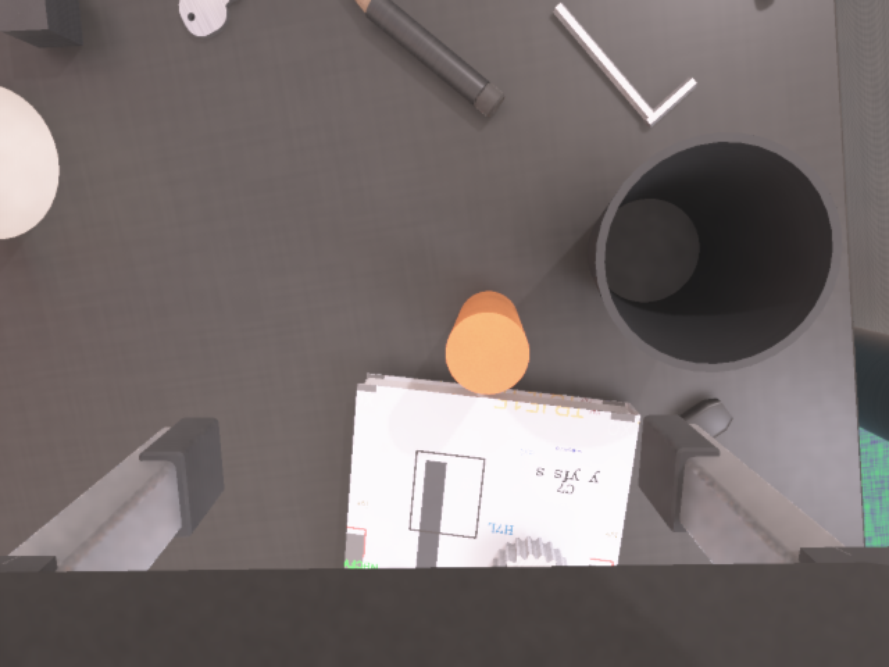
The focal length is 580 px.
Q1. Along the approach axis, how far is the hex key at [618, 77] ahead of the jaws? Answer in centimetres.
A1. 18

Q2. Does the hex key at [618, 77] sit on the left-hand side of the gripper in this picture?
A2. nope

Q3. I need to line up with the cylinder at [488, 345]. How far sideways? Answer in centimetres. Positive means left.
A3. -2

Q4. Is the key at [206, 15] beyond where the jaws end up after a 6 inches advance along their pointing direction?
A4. yep

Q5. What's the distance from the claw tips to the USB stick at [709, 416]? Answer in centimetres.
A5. 22

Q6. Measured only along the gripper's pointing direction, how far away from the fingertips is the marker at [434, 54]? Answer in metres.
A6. 0.18

